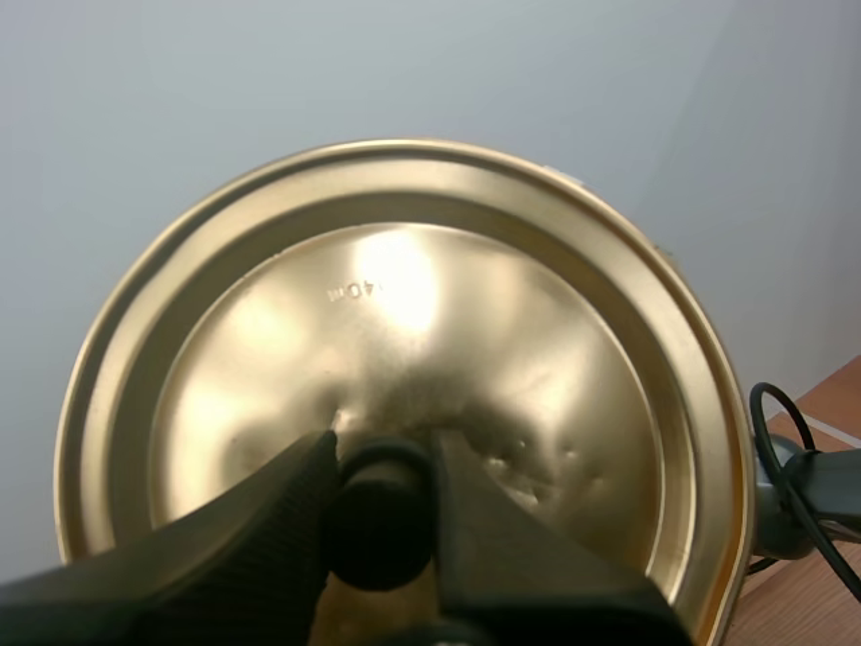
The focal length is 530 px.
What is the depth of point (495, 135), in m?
0.44
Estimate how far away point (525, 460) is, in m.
0.14
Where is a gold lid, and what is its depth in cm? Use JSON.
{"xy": [404, 365], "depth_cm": 13.6}
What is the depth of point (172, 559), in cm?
6.6
